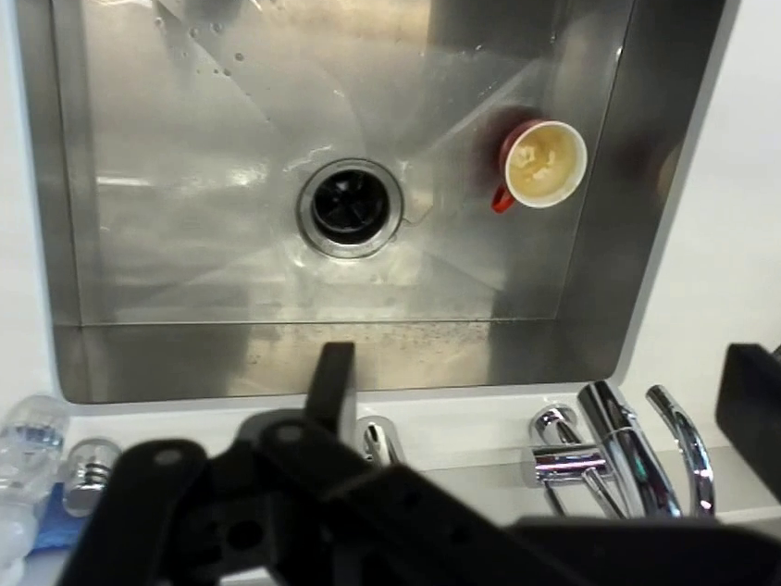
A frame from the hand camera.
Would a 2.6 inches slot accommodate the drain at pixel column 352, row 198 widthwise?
no

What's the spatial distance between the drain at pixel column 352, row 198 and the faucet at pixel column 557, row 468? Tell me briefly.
roughly 13.9 inches

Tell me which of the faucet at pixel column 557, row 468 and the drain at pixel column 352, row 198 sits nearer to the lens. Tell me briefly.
Going with the faucet.

